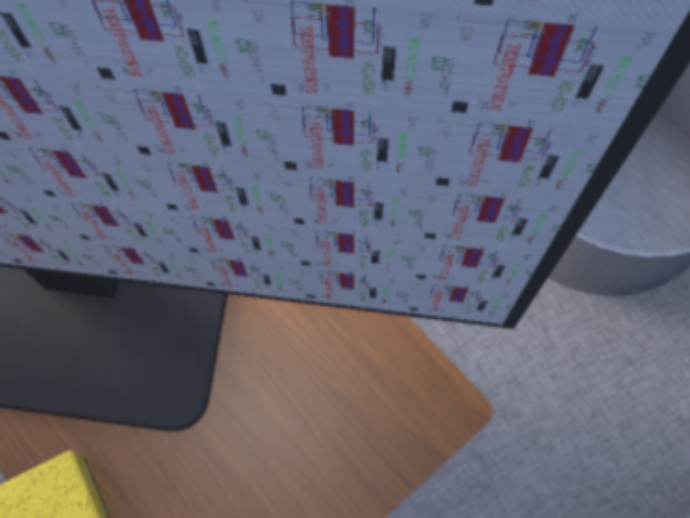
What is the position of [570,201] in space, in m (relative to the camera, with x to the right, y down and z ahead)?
(0.092, -0.024, 0.375)

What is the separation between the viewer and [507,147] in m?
0.34

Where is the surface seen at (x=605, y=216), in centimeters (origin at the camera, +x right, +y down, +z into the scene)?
(19.5, -3.2, 68.8)

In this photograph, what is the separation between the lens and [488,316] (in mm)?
546

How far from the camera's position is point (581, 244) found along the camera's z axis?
1.947 feet

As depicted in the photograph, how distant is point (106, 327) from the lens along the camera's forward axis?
0.66 meters

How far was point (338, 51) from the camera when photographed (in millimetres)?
287

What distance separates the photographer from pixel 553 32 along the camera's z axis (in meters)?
0.27

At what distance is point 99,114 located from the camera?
0.35 meters

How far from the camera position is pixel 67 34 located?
0.30 meters

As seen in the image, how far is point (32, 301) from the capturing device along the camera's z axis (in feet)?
2.17
